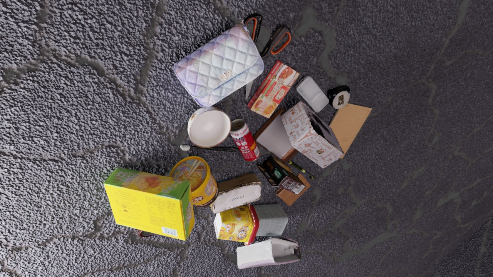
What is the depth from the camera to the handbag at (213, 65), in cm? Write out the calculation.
Opposite edges: (184, 89), (255, 45)
True size across the view ≈ 19.5 cm
Apparent size = sqrt((255 - 184)^2 + (89 - 45)^2) = 84 px
Focal length ≈ 350 px
Depth = focal length * true size / apparent size = 350 * 19.5 / 84 = 81.2 cm
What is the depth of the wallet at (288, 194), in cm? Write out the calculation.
Opposite edges: (281, 200), (304, 177)
True size across the view ≈ 11.5 cm
Apparent size = sqrt((304 - 281)^2 + (200 - 177)^2) = 33 px
Depth = focal length * true size / apparent size = 350 * 11.5 / 33 = 122.0 cm
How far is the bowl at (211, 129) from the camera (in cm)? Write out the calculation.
Opposite edges: (187, 127), (230, 127)
True size across the view ≈ 11.3 cm
Apparent size = 230 - 187 = 43 px
Depth = focal length * true size / apparent size = 350 * 11.3 / 43 = 92.0 cm
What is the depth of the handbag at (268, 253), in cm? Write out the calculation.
Opposite edges: (236, 256), (299, 248)
True size across the view ≈ 22.9 cm
Apparent size = sqrt((299 - 236)^2 + (256 - 248)^2) = 64 px
Depth = focal length * true size / apparent size = 350 * 22.9 / 64 = 125.2 cm
